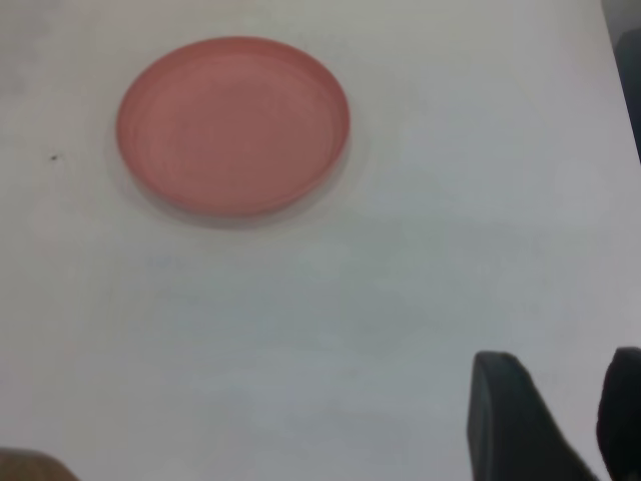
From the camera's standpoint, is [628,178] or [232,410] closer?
[232,410]

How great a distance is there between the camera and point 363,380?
436 millimetres

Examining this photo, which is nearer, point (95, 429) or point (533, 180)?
point (95, 429)

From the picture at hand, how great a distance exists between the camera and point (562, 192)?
521 millimetres

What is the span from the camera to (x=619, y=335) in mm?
456

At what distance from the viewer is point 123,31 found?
615mm

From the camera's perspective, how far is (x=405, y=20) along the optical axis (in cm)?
63.0

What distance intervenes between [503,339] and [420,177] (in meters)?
0.155

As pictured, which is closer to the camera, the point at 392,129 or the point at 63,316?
the point at 63,316

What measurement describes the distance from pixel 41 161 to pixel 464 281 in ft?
1.217

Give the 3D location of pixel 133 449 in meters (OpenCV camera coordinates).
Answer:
(-0.121, 0.136, 0.410)

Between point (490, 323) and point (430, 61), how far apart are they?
0.911ft

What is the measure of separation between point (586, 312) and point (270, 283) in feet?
0.790

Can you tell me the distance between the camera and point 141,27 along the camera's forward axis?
61.9cm

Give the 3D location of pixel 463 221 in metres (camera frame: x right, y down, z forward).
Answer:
(0.122, -0.020, 0.505)

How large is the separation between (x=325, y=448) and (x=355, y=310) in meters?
0.104

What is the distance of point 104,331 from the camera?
1.481 ft

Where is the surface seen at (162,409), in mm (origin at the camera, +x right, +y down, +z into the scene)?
(-105, 113, 423)

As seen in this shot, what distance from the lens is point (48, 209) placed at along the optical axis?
0.505m

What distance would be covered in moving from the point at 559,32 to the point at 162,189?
0.427 metres

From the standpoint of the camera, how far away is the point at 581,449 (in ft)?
1.357
